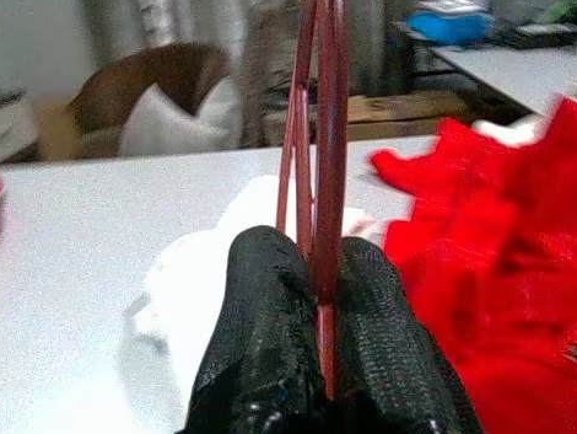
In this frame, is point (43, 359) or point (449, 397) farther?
point (43, 359)

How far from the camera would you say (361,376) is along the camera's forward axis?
0.062 meters

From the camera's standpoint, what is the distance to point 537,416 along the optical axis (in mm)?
221

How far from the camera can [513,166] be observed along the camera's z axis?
1.528ft

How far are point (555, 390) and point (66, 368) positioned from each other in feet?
1.000

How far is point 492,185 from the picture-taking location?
18.25 inches

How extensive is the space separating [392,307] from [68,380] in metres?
0.329

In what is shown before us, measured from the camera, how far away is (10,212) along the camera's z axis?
0.625 m

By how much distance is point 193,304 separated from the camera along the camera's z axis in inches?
12.88

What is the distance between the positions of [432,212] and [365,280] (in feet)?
1.392

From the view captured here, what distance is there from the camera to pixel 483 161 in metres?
0.514

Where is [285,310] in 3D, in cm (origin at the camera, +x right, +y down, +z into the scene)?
(-0.1, 1.3, 6.7)

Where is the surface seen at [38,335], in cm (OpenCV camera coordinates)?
(-20.0, 9.4, 38.9)

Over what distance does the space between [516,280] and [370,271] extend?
10.43 inches

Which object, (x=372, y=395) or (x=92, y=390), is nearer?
(x=372, y=395)

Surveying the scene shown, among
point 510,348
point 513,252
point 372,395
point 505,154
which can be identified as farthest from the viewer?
point 505,154

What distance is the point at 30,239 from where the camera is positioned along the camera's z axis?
55.1 cm

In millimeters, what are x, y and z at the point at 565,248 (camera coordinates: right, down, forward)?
(183, 21, 336)

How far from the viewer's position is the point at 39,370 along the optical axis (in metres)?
0.350

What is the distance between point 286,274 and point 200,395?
0.86 inches

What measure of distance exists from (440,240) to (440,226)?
0.152 feet

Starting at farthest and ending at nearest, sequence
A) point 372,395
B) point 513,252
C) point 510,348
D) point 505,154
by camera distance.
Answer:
point 505,154
point 513,252
point 510,348
point 372,395

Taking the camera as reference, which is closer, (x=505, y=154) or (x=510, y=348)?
(x=510, y=348)
